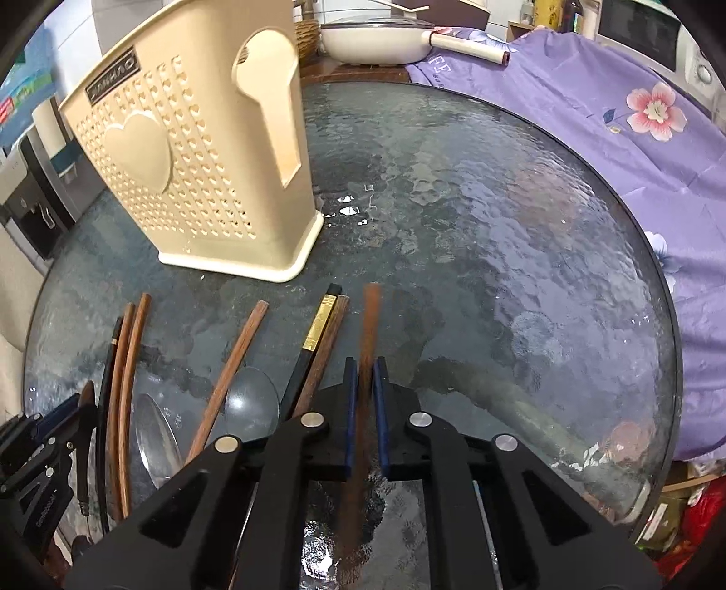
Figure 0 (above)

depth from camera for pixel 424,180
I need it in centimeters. 22
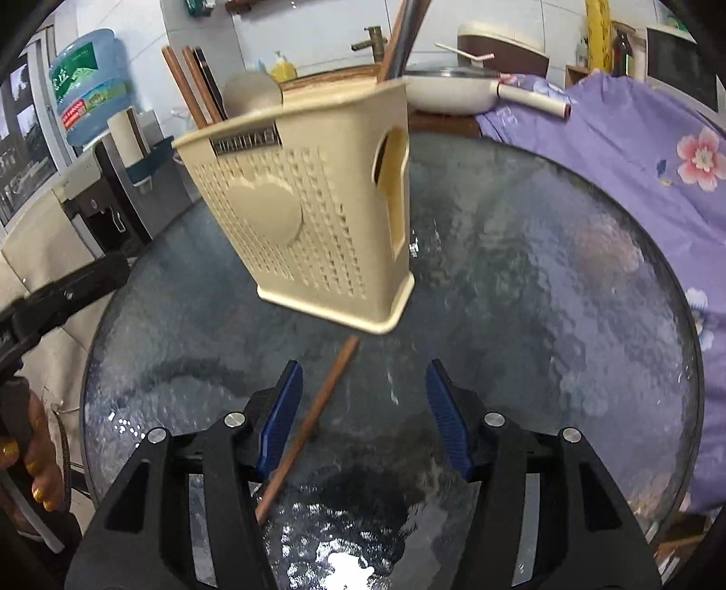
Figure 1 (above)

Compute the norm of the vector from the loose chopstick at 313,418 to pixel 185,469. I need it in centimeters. 11
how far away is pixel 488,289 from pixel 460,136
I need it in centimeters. 41
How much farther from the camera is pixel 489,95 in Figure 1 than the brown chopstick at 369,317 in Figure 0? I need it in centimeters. 34
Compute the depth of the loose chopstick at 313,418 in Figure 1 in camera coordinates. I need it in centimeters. 16
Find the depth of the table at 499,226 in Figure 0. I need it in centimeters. 18
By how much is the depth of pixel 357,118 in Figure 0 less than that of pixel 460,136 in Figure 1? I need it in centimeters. 16
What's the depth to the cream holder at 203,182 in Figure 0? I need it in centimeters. 11
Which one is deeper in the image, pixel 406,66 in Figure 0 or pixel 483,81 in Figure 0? pixel 406,66 in Figure 0
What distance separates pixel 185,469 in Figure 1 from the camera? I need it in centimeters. 6
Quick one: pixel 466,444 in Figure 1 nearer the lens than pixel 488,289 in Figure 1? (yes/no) yes
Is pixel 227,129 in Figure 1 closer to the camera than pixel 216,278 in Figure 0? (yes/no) yes
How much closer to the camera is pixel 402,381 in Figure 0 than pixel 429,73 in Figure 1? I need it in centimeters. 35
